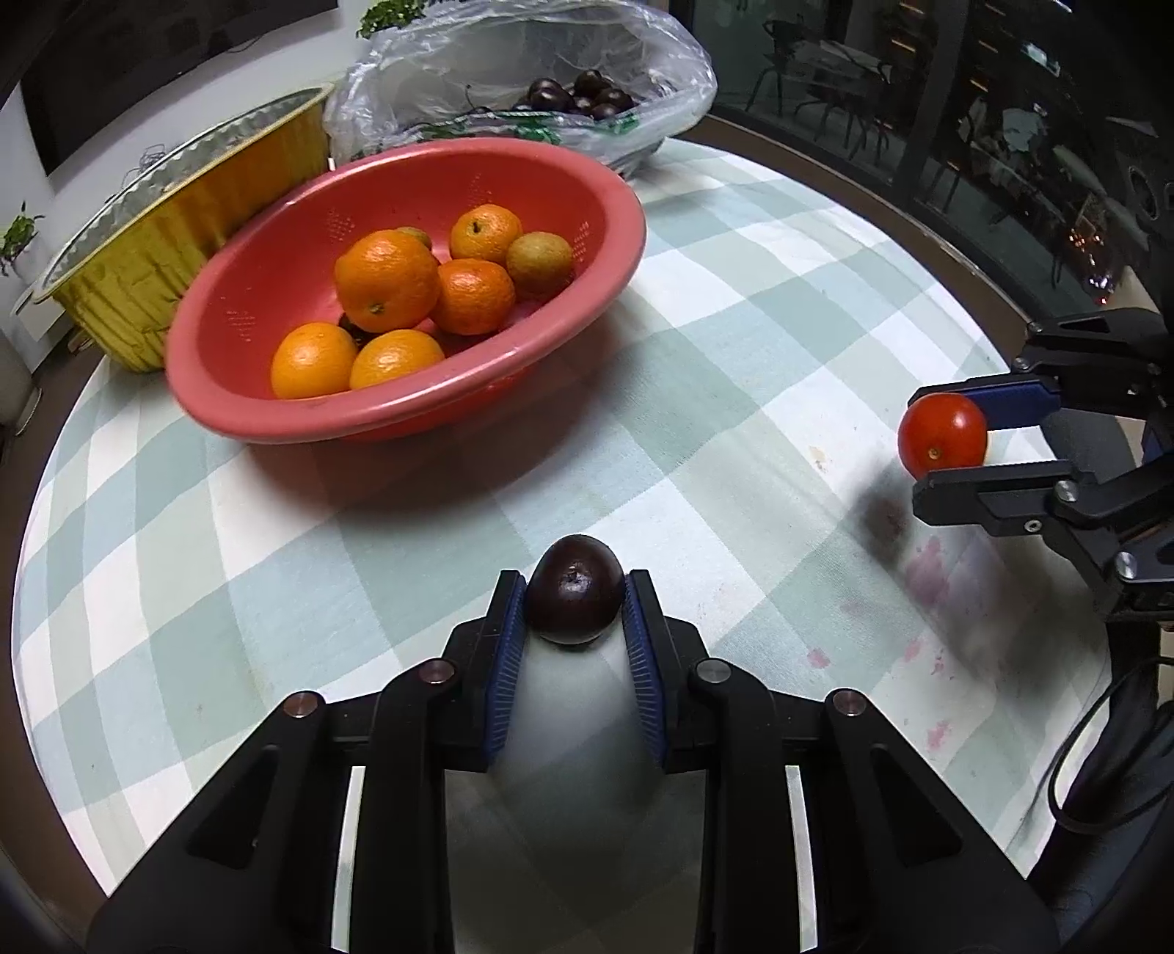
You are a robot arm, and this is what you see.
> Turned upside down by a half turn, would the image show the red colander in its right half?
yes
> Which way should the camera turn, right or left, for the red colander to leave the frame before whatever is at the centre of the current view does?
right
